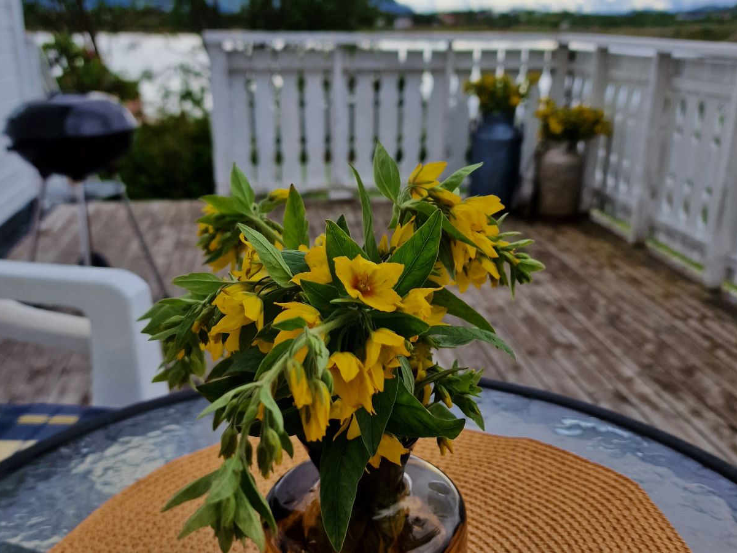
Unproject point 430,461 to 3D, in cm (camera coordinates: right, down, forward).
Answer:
(8, 25, 90)

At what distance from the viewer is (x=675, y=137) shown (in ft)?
11.3

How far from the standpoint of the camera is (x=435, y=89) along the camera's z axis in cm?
451

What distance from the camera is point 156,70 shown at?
619 centimetres

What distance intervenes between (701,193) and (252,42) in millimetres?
2775

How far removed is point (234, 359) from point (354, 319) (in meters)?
0.12

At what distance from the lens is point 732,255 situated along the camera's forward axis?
2.95 m

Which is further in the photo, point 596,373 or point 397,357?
point 596,373

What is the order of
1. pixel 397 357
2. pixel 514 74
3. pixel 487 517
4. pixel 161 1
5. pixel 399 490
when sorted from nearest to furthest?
pixel 397 357 < pixel 399 490 < pixel 487 517 < pixel 514 74 < pixel 161 1

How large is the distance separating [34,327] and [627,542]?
3.63ft

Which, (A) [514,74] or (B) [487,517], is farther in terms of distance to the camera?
(A) [514,74]

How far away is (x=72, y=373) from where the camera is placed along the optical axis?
2345mm

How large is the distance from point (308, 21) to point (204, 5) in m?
1.02

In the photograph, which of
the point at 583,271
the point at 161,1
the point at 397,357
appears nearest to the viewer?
the point at 397,357

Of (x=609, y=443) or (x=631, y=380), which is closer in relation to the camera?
(x=609, y=443)

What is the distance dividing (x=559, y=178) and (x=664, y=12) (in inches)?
39.9

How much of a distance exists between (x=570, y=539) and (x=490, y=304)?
7.28 feet

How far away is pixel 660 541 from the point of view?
2.41 ft

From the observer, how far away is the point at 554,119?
389 cm

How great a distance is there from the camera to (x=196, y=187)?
19.6 feet

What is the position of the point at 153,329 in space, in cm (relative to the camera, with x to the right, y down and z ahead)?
(-19, 5, 58)

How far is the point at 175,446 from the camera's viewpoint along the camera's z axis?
37.3 inches

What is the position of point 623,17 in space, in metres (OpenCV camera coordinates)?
(1.49, -1.52, 3.97)
